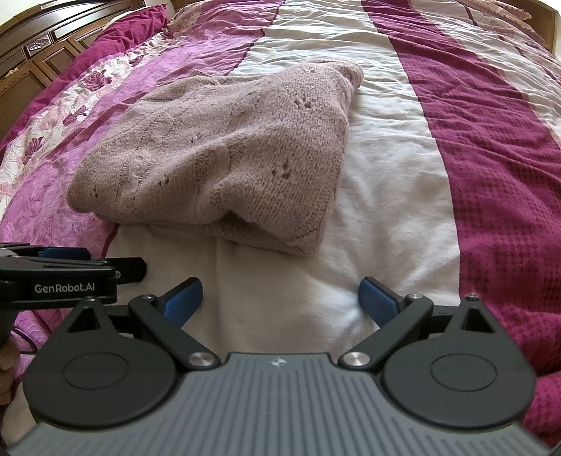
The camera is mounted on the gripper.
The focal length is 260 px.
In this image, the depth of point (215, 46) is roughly 0.579 m.
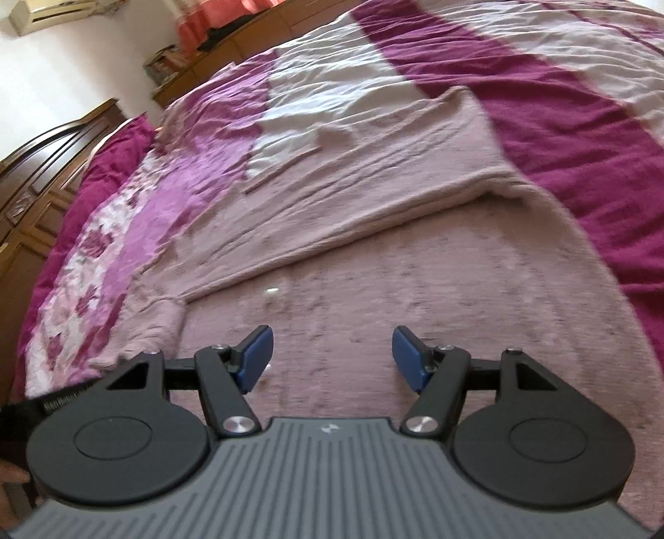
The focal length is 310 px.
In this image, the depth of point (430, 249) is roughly 0.199 m.
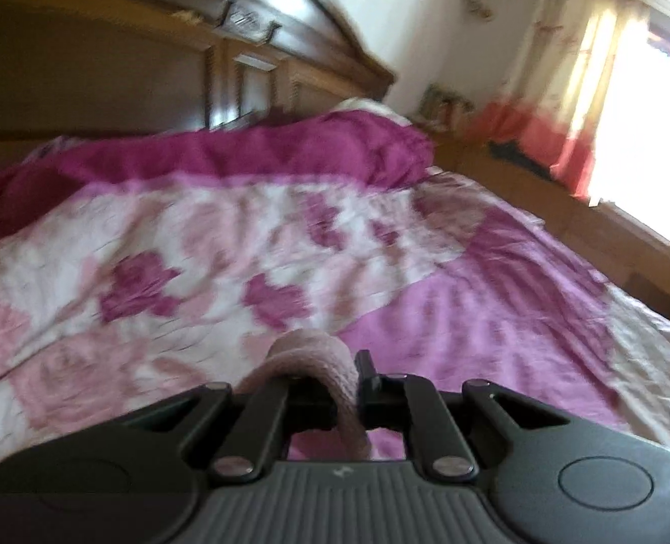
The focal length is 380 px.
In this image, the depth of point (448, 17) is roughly 1.988 m.
